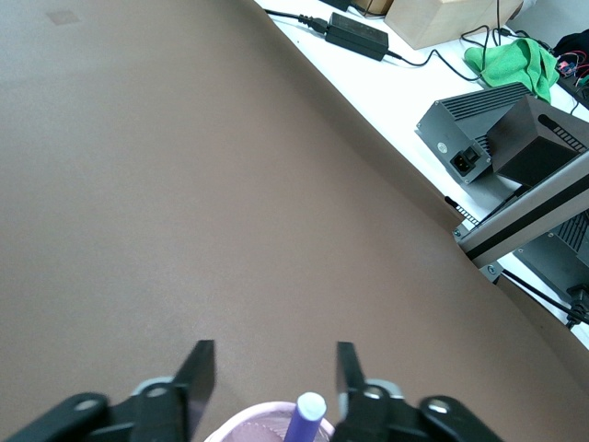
* **the purple pen at (304, 419) depth estimate:** 14.9 centimetres
* **Euclidean point (150, 83)–the purple pen at (304, 419):** 40.6 centimetres
* **closer to viewer point (151, 371) vs point (434, 269):** point (151, 371)
* **nearer the camera, point (380, 334) or point (494, 185):** point (380, 334)
